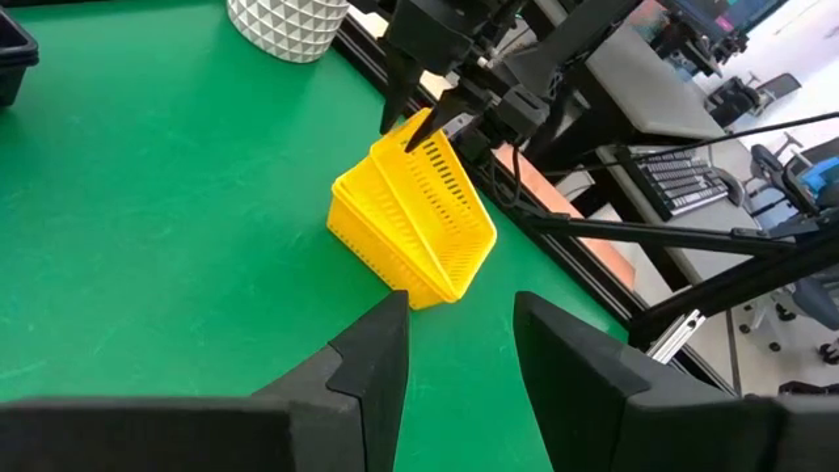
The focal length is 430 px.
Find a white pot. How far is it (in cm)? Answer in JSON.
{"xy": [290, 26], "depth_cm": 49.3}
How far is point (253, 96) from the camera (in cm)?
47.0
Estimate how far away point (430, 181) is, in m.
0.463
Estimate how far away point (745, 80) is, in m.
4.283
